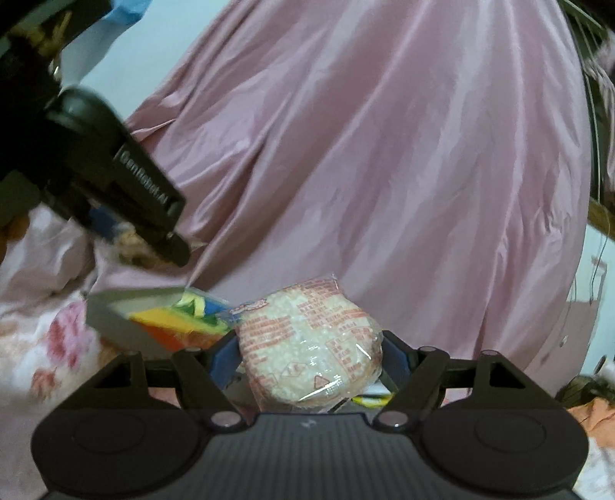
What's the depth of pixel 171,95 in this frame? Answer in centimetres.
44 centimetres.

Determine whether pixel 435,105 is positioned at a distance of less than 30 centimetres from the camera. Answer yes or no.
No.

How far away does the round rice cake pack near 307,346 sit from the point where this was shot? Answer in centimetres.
12 centimetres.

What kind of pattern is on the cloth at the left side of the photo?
Floral

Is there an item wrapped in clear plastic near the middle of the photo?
Yes, a round item in clear plastic wrapping is near the middle.

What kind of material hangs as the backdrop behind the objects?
Draped pink fabric

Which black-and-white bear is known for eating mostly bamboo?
The giant panda is known for eating mostly bamboo.

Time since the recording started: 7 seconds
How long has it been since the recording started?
7 seconds

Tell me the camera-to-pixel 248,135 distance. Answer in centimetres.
51 centimetres.

